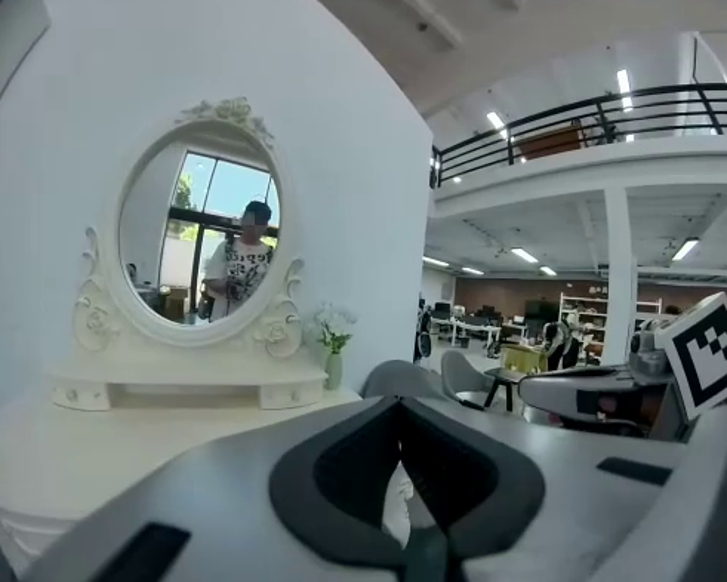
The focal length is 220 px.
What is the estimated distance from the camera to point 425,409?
9.1 centimetres

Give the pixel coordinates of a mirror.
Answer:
(202, 245)

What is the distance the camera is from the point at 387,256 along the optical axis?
0.940 m

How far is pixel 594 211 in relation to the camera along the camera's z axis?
1.929 m

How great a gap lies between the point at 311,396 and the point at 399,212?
0.803 meters

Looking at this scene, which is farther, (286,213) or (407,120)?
(407,120)

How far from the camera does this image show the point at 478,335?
491.0 centimetres

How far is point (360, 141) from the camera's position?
81.3cm

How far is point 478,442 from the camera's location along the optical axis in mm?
61

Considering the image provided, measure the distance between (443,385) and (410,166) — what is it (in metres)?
1.149

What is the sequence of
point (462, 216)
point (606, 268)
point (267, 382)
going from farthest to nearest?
point (606, 268), point (462, 216), point (267, 382)

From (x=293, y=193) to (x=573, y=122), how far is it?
3.533m

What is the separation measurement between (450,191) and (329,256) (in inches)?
119.16

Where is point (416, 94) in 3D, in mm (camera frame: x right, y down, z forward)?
(914, -3913, 3478)

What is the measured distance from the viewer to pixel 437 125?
12.632 feet

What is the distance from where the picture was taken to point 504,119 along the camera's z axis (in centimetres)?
307.8

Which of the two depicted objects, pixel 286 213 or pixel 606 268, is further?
pixel 606 268

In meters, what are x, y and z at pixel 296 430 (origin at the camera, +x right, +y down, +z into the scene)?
(-0.027, 0.052, 0.077)
